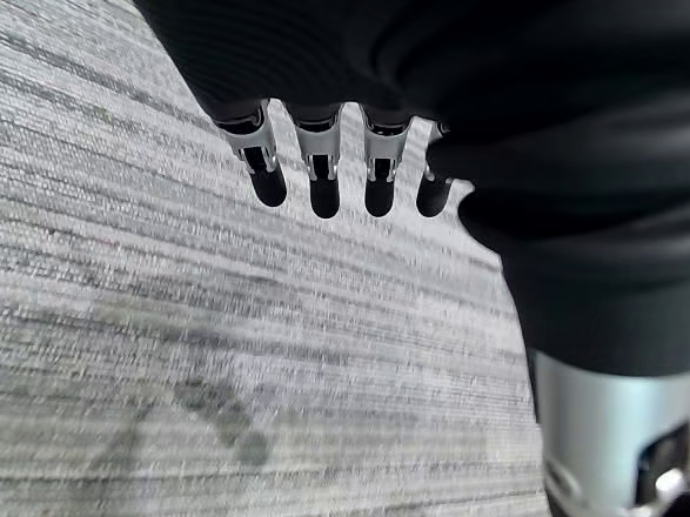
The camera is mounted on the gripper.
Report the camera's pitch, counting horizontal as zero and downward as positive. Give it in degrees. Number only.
43
